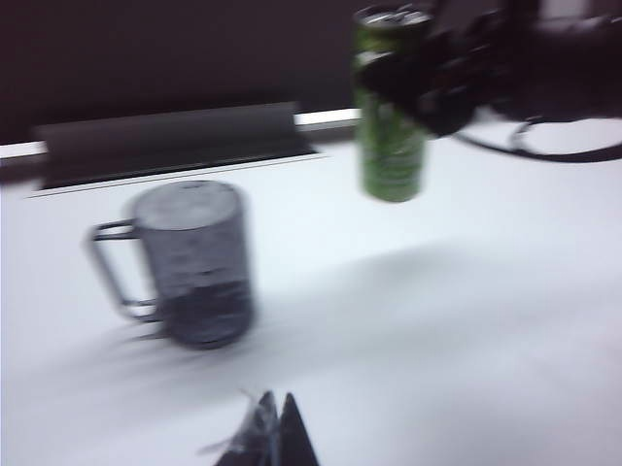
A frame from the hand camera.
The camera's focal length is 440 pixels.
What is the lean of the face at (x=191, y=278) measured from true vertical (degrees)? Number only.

2

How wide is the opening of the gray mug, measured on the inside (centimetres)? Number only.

7.0

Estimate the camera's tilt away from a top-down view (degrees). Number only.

59

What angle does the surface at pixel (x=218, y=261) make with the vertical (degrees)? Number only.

2

